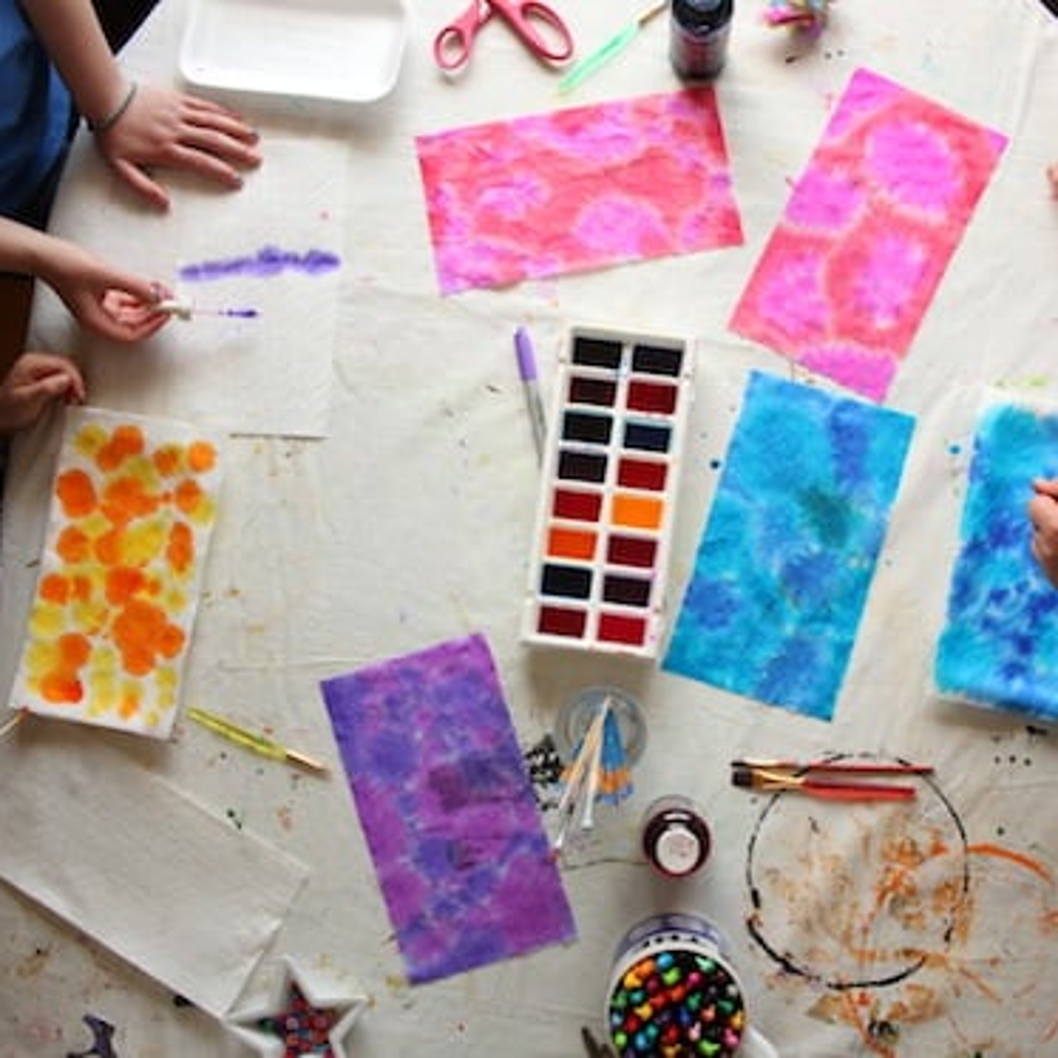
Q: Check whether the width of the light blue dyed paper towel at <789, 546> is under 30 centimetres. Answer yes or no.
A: yes
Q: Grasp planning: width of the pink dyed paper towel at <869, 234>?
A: Close to 14 centimetres.
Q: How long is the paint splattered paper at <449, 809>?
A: Roughly 26 centimetres at its longest.
